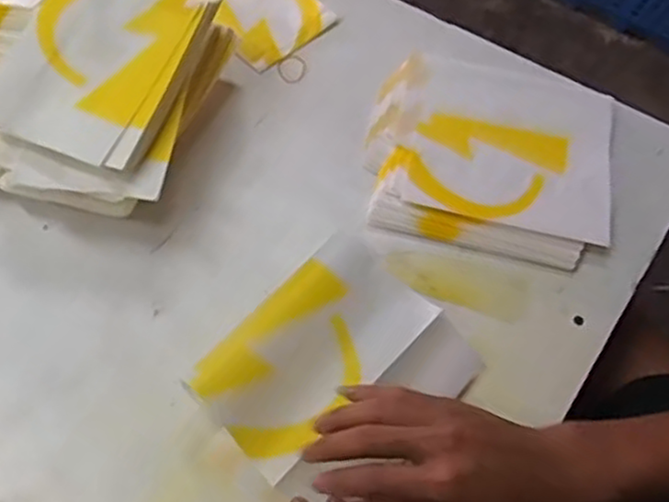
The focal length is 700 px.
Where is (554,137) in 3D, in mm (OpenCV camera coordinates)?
(200, -104, 657)

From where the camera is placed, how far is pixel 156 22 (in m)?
0.562

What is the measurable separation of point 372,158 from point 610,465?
1.073 feet

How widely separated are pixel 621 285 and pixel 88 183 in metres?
0.440

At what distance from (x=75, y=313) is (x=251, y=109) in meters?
0.261

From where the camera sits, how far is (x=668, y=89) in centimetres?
177.9

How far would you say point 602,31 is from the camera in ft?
6.030

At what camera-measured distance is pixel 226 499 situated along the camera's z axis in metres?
0.497

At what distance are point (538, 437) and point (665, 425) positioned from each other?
0.084m

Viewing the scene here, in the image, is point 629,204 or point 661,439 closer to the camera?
point 661,439

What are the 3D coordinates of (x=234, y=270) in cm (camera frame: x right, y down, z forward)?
(-8.3, 1.6, 58.0)

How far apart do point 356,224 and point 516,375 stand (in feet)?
0.579

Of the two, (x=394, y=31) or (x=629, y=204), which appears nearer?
(x=629, y=204)

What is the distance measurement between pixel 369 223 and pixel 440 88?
0.175 m

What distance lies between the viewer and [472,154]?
64.4cm

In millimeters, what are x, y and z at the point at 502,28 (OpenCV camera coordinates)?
(439, -585, 1868)

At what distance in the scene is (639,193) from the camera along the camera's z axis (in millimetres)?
652

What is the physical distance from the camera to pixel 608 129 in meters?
0.673

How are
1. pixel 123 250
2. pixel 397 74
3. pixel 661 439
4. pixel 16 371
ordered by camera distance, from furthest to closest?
1. pixel 397 74
2. pixel 123 250
3. pixel 16 371
4. pixel 661 439

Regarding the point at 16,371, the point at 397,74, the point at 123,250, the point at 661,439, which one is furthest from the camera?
the point at 397,74

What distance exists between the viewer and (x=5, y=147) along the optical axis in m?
0.539

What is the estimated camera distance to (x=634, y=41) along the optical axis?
1.819 meters

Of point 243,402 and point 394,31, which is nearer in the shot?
point 243,402
